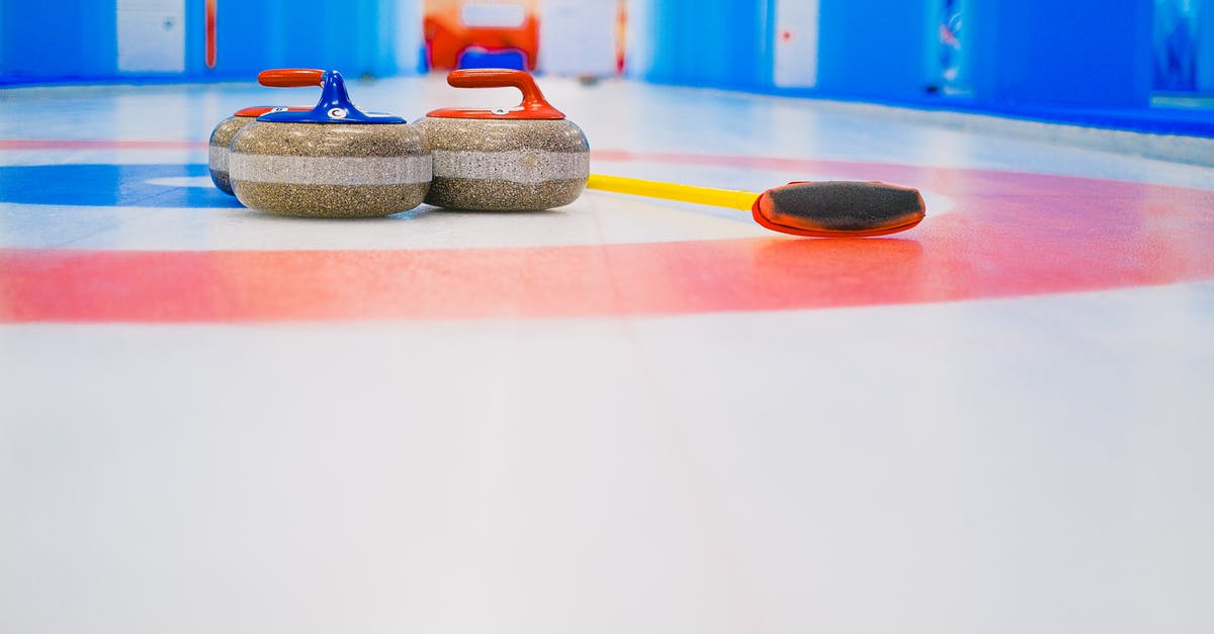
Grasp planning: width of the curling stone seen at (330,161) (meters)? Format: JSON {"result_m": 0.29}
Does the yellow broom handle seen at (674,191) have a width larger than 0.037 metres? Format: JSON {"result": false}
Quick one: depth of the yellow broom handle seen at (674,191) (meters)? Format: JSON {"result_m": 3.07}
